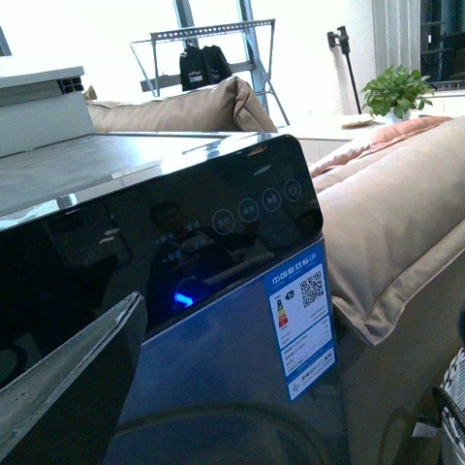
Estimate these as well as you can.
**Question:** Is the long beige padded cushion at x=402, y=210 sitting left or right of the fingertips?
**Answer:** Right.

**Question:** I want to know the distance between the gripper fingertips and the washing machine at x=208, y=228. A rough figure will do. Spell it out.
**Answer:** One hundred sixty-eight millimetres.

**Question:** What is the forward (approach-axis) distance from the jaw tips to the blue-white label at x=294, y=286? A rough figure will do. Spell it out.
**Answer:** One hundred eighty-three millimetres.

